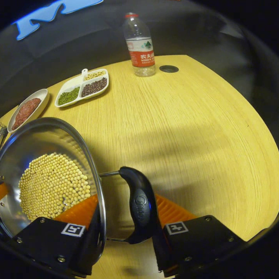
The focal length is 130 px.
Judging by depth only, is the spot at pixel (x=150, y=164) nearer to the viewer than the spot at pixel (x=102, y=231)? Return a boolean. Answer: false
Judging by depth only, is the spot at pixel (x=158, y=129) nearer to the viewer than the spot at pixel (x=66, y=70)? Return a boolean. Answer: true
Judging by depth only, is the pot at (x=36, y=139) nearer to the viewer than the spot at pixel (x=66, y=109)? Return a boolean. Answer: true
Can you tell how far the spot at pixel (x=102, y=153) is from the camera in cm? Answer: approximately 18.1 centimeters
